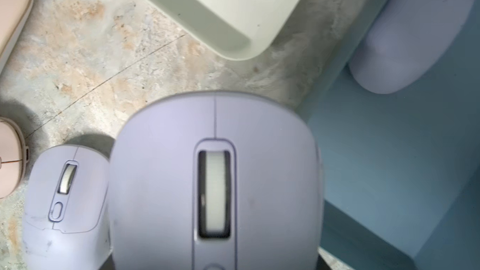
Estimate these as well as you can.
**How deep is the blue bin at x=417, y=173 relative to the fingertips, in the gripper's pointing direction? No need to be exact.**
Approx. 11 cm.

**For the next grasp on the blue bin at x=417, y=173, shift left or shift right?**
Right, I think.

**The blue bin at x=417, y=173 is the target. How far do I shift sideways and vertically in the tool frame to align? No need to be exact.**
It's 19 cm right and 6 cm down in the gripper's frame.

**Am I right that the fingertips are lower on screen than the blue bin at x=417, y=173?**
Yes.

